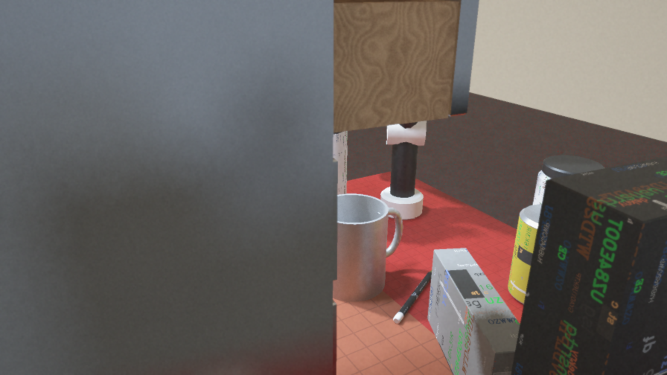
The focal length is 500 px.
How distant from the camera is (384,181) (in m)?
0.972

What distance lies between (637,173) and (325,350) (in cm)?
19.1

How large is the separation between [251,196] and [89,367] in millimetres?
107

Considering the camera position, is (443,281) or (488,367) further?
(443,281)

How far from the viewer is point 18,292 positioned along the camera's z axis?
202mm

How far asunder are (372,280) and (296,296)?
0.353 metres

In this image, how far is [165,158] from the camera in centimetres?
20.8

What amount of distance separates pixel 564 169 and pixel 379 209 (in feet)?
0.764

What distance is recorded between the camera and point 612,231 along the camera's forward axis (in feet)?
0.711

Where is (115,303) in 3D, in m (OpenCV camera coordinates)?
(-0.097, 0.052, 0.222)

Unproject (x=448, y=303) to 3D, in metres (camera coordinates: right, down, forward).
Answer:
(0.115, 0.116, 0.500)

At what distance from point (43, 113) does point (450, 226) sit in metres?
0.684

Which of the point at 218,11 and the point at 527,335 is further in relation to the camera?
the point at 527,335

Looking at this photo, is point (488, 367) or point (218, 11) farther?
point (488, 367)

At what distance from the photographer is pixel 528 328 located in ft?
0.903

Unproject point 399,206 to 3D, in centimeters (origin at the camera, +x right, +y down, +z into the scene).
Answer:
(10.6, 3.1, 80.2)

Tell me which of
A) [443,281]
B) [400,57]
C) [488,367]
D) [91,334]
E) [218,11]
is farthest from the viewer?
[443,281]

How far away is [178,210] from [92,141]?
0.045m

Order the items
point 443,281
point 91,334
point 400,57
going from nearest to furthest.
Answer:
point 91,334
point 400,57
point 443,281

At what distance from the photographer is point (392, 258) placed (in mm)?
703

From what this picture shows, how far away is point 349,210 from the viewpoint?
652 millimetres

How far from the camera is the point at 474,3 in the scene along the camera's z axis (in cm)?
26.8

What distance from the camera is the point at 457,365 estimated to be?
48.0 centimetres
